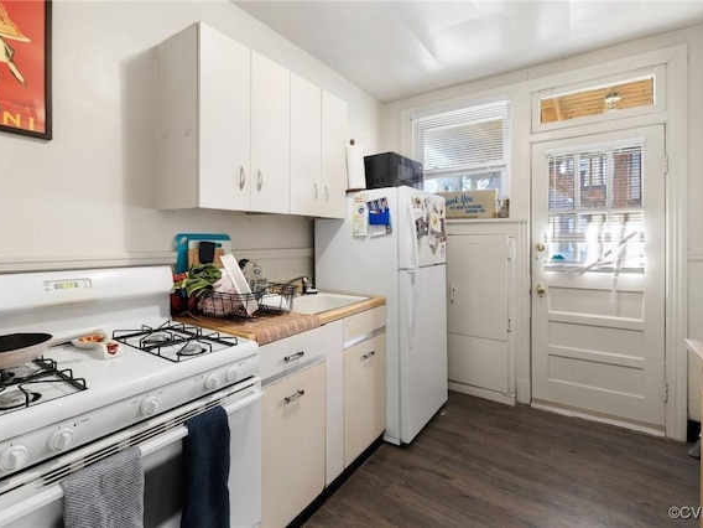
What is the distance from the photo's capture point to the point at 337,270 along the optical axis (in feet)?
8.03

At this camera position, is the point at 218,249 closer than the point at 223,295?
No

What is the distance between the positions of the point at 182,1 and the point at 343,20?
89cm

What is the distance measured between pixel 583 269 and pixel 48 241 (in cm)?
308

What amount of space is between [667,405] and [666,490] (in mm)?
741

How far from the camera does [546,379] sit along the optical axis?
2798 mm

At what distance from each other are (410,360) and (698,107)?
2.38m

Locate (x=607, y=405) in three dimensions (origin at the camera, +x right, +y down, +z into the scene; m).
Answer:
(1.82, 1.01, 2.59)

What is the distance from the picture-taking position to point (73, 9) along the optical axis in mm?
1407

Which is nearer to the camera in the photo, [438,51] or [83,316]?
[83,316]

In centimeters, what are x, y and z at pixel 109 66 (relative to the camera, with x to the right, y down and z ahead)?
(-101, -82, 151)

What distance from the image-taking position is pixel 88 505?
81 cm

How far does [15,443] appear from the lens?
746 mm

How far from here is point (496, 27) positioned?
224 cm

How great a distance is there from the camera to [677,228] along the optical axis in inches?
91.9

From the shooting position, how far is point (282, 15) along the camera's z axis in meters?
2.13

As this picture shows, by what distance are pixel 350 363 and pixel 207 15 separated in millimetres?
1966

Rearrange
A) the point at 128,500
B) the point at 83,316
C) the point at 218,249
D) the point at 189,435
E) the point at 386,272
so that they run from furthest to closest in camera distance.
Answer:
1. the point at 386,272
2. the point at 218,249
3. the point at 83,316
4. the point at 189,435
5. the point at 128,500

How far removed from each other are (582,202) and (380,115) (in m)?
1.88

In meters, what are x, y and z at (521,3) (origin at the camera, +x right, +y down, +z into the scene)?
(0.94, -1.44, 2.01)

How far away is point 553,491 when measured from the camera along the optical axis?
187 cm

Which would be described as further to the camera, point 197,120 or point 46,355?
point 197,120

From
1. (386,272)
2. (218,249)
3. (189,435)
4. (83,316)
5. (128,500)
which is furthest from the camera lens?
(386,272)
